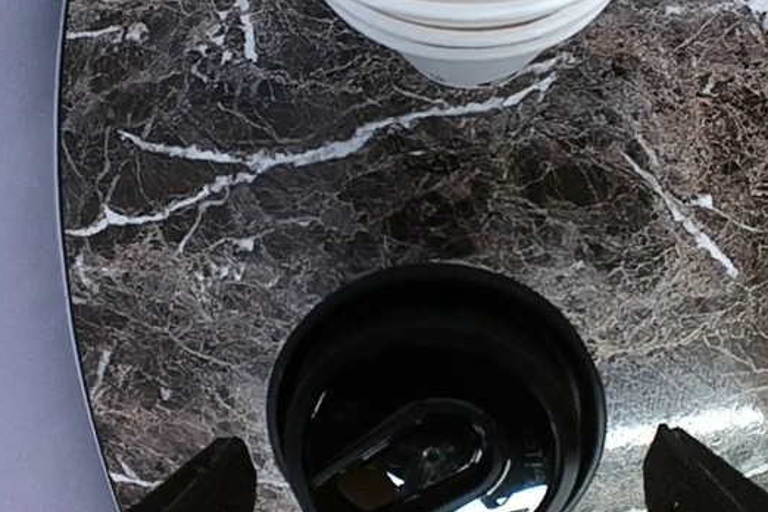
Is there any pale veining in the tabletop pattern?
Yes, pale veins run across the tabletop.

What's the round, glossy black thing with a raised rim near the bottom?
It looks like a black plastic cup lid.

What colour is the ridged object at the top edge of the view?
White

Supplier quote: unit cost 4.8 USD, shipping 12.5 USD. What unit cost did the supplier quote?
The quoted unit cost is 4.8 USD.

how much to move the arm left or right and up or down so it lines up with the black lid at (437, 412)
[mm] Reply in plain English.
Lining the jaws up with the black lid at (437, 412) requires a translation of 3 mm left and 1 mm up.

